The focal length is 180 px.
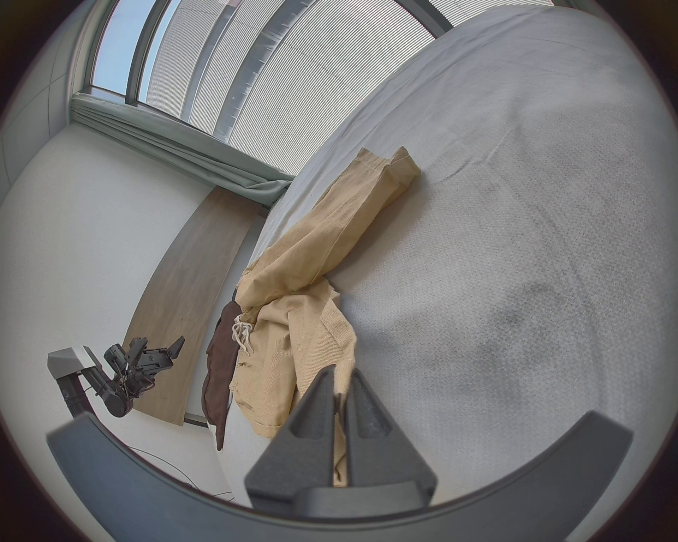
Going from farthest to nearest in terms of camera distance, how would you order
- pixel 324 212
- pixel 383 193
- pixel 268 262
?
pixel 268 262 > pixel 324 212 > pixel 383 193

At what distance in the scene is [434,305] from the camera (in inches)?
3.86

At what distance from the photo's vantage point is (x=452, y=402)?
67mm

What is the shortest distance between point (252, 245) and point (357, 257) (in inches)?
45.82

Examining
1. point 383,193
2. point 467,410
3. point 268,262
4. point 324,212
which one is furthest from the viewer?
point 268,262

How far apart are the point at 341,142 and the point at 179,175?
51.47 inches

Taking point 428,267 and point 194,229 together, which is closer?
point 428,267

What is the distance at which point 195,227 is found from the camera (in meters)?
0.96

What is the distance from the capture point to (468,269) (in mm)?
89

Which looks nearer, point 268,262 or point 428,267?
point 428,267

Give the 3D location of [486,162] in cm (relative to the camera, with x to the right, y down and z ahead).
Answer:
(10.6, -7.8, 9.6)

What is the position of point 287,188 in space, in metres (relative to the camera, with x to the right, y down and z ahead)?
(-0.345, -0.565, 1.160)

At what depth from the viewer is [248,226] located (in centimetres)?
119.3

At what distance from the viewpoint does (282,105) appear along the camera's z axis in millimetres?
815

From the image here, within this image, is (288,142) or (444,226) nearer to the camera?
(444,226)

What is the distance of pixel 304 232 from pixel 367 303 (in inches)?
7.32

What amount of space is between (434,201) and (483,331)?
3.92 inches

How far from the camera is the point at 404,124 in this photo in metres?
0.23

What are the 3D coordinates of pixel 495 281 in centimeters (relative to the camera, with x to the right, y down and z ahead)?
(7.8, 0.5, 7.4)

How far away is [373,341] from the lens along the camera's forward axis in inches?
4.85

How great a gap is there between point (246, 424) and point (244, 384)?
74mm

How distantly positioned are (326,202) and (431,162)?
0.599ft

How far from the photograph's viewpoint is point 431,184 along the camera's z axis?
0.14m
